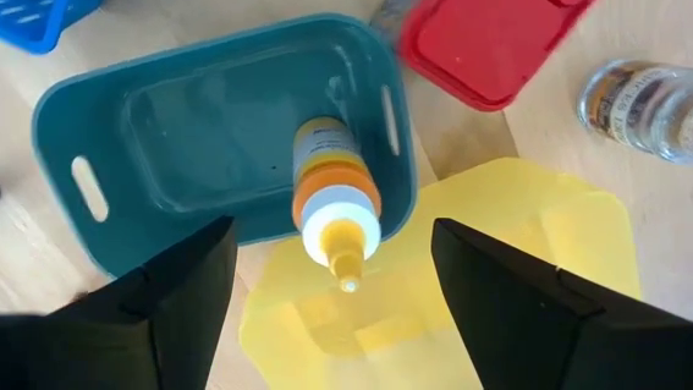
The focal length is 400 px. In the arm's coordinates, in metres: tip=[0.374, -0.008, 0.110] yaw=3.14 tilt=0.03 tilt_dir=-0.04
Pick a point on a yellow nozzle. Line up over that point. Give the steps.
Yellow nozzle: at (344, 247)
Going straight down, the gripper lands at: (334, 185)
Offset right in the picture ≈ 0.003 m
Offset up in the picture ≈ -0.012 m
Picture right, in the arm's axes = (cos(yaw), sin(yaw)) = (cos(3.14), sin(3.14)) = (-1.000, 0.002)
Picture up, in the arm's axes = (-sin(yaw), cos(yaw)) = (-0.002, -1.000)
Move = offset right × picture right + offset up × picture up = 0.003 × (-1.000, 0.002) + (-0.012) × (-0.002, -1.000) = (-0.003, 0.012) m
Target = tip + move = (0.374, -0.008) + (-0.003, 0.012) = (0.371, 0.004) m
Distance to move = √((-0.003)² + 0.012²) = 0.012 m
Lined up before moving (within 0.02 m)? 0.012 < 0.02, so yes
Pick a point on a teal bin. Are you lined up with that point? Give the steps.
Teal bin: at (158, 122)
Going straight down, the gripper lands at: (334, 185)
Offset right in the picture ≈ -0.094 m
Offset up in the picture ≈ 0.003 m
Picture right, in the arm's axes = (cos(yaw), sin(yaw)) = (cos(3.14), sin(3.14)) = (-1.000, 0.002)
Picture up, in the arm's axes = (-sin(yaw), cos(yaw)) = (-0.002, -1.000)
Move = offset right × picture right + offset up × picture up = -0.094 × (-1.000, 0.002) + 0.003 × (-0.002, -1.000) = (0.094, -0.003) m
Target = tip + move = (0.374, -0.008) + (0.094, -0.003) = (0.468, -0.011) m
Distance to move = √(0.094² + (-0.003)²) = 0.094 m
Lined up (within 0.02 m)? 0.094 ≥ 0.02, so no
